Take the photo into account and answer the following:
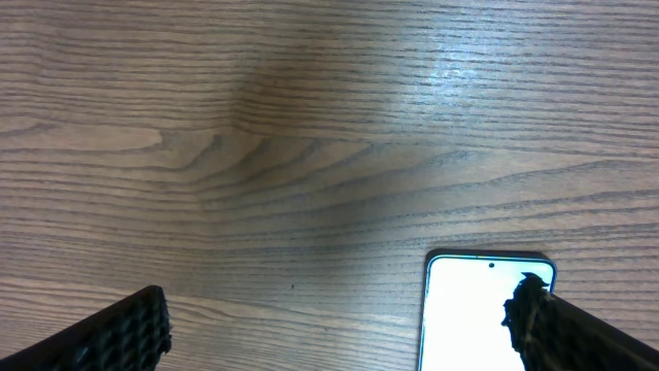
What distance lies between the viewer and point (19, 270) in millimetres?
259

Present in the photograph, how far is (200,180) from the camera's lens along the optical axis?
0.219 metres

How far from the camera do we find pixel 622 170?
0.613ft

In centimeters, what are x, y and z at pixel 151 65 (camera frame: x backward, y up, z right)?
(-20.0, 7.3, -10.8)

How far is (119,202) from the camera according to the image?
0.230 m

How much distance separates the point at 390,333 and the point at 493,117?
15.9 cm

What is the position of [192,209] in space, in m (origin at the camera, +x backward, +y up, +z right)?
(-0.226, -0.016, -0.094)

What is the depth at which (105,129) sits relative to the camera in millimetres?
216

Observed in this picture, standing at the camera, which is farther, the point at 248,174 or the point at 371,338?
the point at 371,338

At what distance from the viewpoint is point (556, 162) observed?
190 mm

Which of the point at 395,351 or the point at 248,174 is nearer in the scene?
the point at 248,174

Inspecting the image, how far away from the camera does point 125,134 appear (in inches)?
8.46

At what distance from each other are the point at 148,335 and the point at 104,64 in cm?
18.7

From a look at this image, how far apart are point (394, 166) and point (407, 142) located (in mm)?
16

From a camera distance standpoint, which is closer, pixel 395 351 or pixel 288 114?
pixel 288 114

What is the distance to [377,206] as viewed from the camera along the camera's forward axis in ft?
0.688

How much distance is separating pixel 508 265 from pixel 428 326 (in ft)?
0.217
